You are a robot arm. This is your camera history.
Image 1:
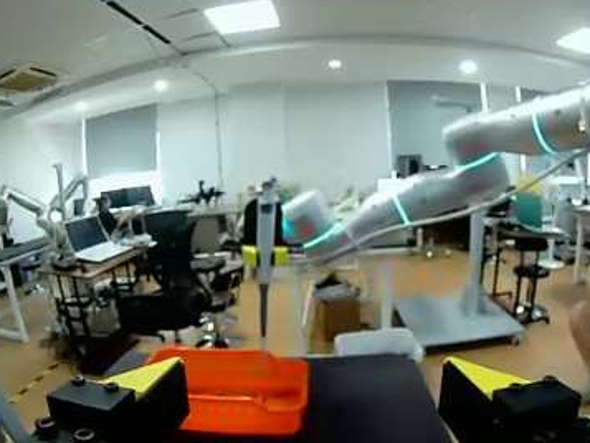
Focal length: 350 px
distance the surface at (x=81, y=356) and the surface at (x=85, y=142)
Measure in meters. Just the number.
4.70
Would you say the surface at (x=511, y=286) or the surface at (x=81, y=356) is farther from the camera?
surface at (x=511, y=286)
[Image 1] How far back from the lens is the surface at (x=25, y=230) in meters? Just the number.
4.12
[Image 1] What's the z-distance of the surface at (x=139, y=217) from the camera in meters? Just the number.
4.84
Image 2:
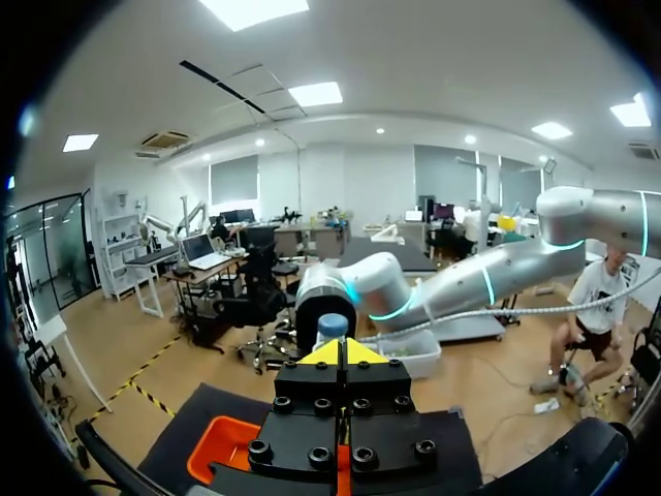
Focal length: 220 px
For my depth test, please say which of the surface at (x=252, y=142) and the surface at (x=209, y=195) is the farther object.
surface at (x=209, y=195)
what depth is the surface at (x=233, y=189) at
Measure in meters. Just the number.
5.05
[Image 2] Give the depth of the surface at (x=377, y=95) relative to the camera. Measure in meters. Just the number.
2.26
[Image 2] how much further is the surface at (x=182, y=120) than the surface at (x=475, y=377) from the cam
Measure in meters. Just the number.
0.77
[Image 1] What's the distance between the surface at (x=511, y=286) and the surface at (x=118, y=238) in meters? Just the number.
3.42
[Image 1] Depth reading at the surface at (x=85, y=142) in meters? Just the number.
5.38
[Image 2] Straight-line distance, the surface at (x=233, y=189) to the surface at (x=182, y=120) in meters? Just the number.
3.10
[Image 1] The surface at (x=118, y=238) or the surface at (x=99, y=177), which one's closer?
surface at (x=118, y=238)
